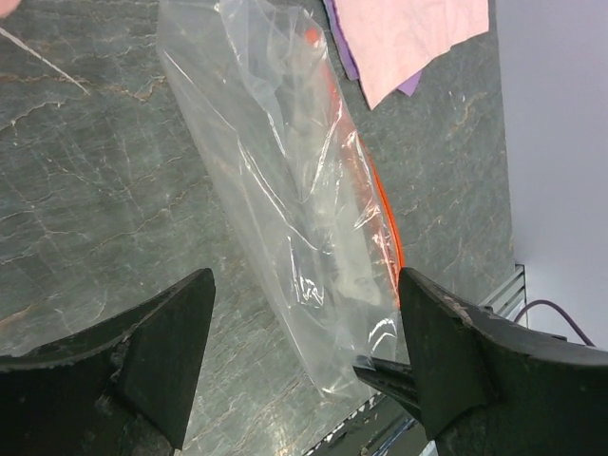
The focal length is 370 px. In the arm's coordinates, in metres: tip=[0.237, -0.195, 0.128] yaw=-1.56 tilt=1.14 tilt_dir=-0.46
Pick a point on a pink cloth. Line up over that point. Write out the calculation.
Pink cloth: pixel (393, 37)
Where the gripper would land: (173, 267)
Offset right in the picture ≈ 0.233 m
Offset up in the picture ≈ 0.240 m
Picture right, in the arm's axes = (cos(yaw), sin(yaw)) = (cos(-1.56), sin(-1.56)) = (0.011, -1.000)
Picture up, in the arm's axes = (-sin(yaw), cos(yaw)) = (1.000, 0.011)
Move = offset right × picture right + offset up × picture up = 0.233 × (0.011, -1.000) + 0.240 × (1.000, 0.011) = (0.243, -0.230) m
Target = tip + move = (0.237, -0.195) + (0.243, -0.230) = (0.480, -0.425) m
Length of the move = √(0.243² + (-0.230)²) = 0.335 m
Lined up already (within 0.02 m)? 0.335 ≥ 0.02, so no
